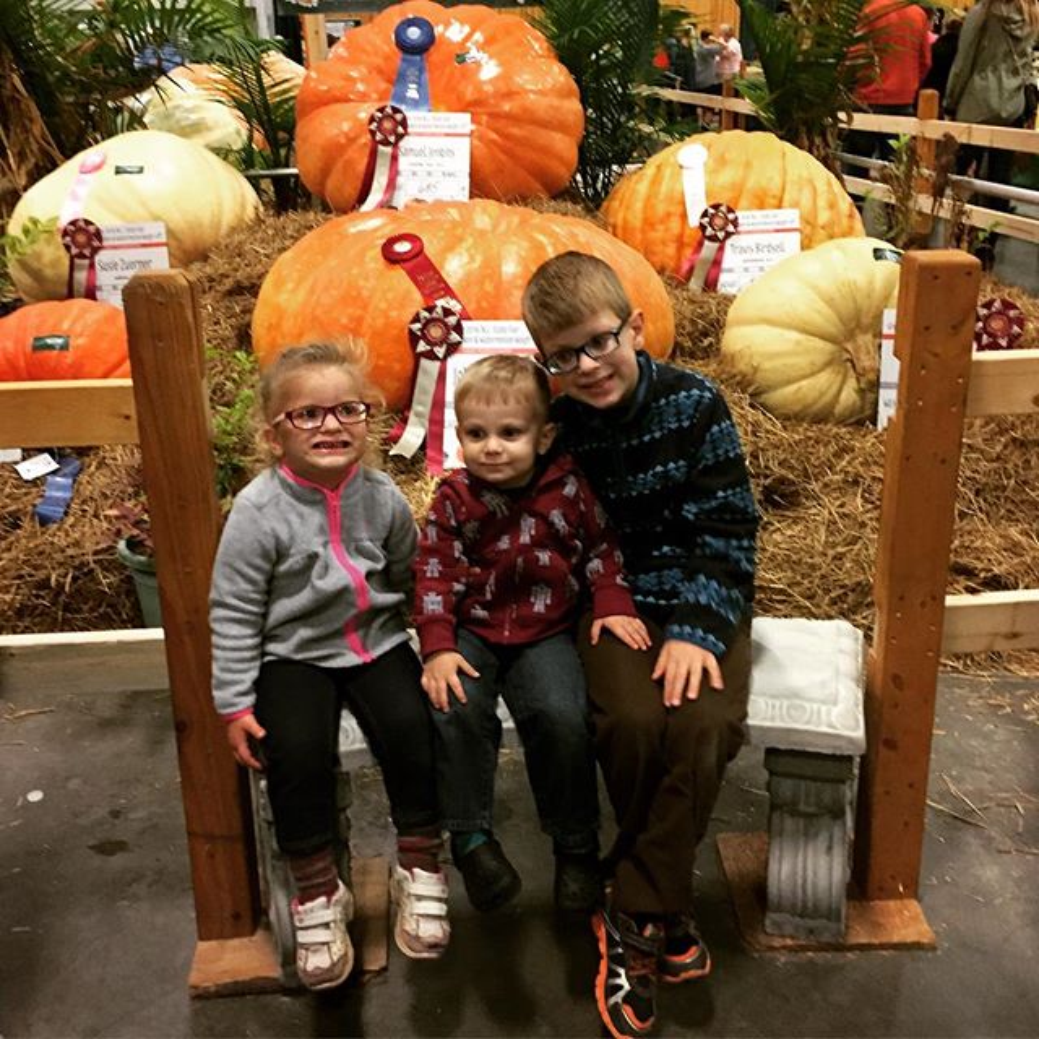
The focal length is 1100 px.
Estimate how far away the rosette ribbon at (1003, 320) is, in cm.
259.4
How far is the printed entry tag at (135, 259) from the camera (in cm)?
313.9
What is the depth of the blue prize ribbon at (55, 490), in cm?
278.7
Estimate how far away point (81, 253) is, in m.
3.094
